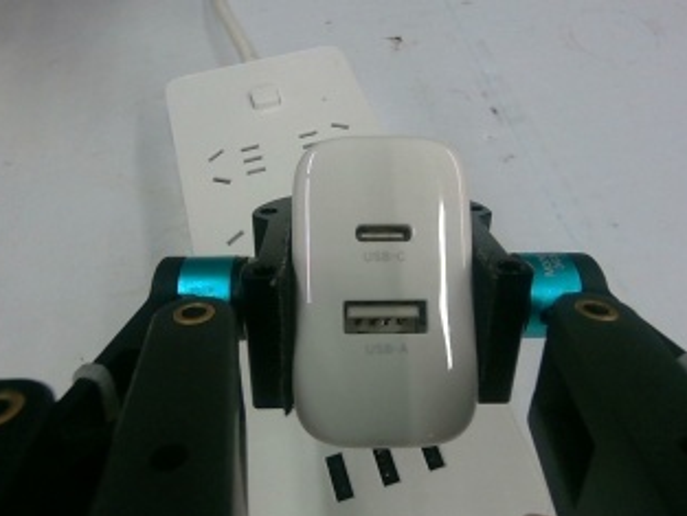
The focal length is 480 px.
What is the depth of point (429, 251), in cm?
9.5
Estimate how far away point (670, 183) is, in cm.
22.3
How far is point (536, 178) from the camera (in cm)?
22.6
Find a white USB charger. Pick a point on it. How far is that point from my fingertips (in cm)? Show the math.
Where the fingertips would meet: pixel (366, 290), depth ≈ 11.2 cm
White USB charger: pixel (380, 290), depth ≈ 9.4 cm
Forward = object depth − fingertip depth = 9.4 − 11.2 = -1.8 cm
Right of the fingertips ≈ 0.1 cm
Down from the fingertips ≈ -0.1 cm
Straight-line distance = √(forward² + right² + down²) = √((-1.8)² + 0.1² + (-0.1)²) = 1.8 cm
